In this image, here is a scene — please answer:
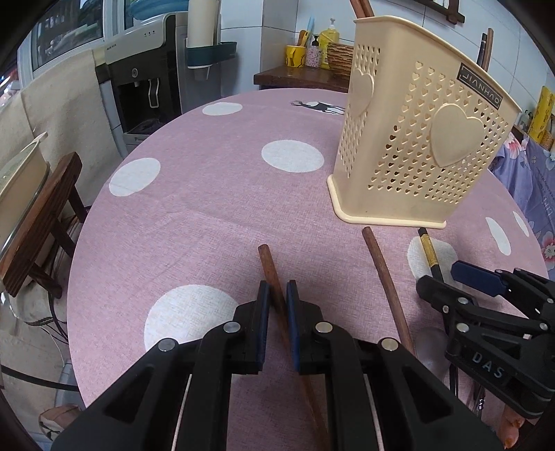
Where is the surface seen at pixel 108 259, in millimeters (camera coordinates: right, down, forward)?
(-138, 21, 131)

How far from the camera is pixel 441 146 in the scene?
0.102 metres

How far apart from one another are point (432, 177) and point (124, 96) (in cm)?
87.3

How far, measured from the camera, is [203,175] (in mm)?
196

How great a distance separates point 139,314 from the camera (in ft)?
0.362

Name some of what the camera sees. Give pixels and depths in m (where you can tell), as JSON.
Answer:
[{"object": "wooden chair", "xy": [45, 222]}, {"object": "water dispenser", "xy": [145, 69]}, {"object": "brown wooden utensil handle", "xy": [271, 267], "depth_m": 0.137}, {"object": "cream utensil holder", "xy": [420, 138], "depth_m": 0.101}]

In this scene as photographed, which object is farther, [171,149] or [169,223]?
[171,149]

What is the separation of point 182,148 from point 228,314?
0.207 m

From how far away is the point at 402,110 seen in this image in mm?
90

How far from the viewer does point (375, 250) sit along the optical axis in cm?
14.9

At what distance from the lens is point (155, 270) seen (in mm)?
131

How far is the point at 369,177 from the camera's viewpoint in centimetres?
13.4

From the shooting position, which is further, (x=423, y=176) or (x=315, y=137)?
(x=315, y=137)

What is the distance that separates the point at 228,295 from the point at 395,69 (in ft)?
0.528

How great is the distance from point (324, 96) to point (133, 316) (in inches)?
19.86

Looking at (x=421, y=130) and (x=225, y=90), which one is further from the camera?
(x=225, y=90)

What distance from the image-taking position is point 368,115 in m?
0.105

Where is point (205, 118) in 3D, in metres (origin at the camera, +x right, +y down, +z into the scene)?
(-0.114, -0.179, 0.286)
